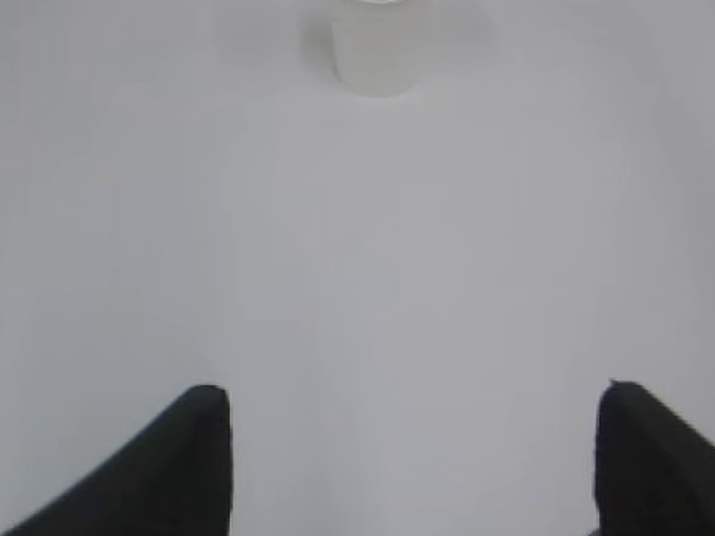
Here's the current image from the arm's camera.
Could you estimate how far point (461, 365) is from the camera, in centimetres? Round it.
about 39 centimeters
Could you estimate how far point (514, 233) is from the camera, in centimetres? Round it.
about 44 centimeters
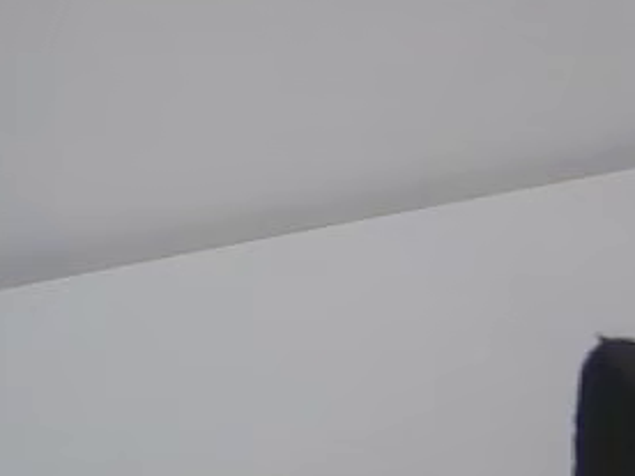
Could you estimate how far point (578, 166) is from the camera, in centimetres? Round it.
about 57 centimeters
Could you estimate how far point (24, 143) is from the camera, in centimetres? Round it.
about 47 centimeters
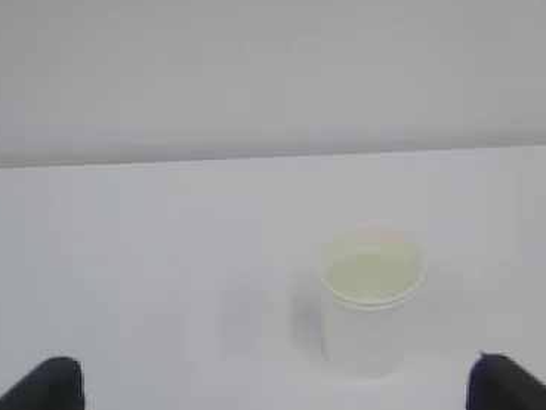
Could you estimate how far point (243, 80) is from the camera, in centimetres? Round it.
about 69 centimeters
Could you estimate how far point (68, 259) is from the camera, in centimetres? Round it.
about 59 centimeters
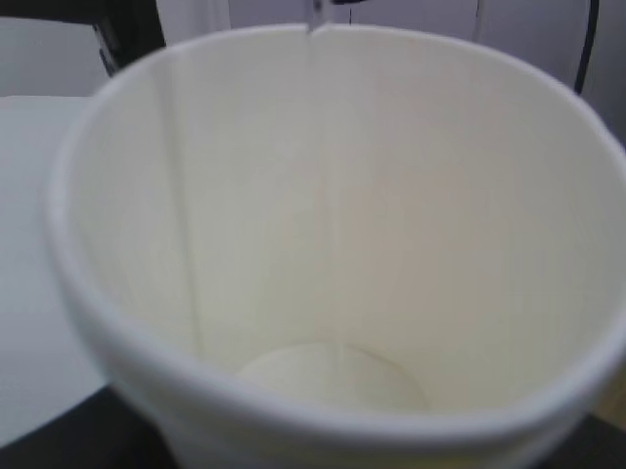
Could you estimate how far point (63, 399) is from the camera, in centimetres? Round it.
about 24 centimeters
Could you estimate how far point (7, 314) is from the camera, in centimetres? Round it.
about 29 centimeters
